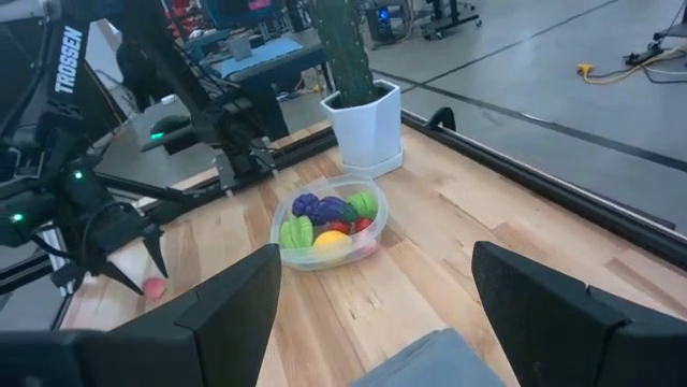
Measure the width of the yellow toy lemon at (333, 242) from the image. Maybe 51mm.
What depth would a depth sensor at the camera report for the yellow toy lemon at (333, 242)? Roughly 459mm from the viewpoint.
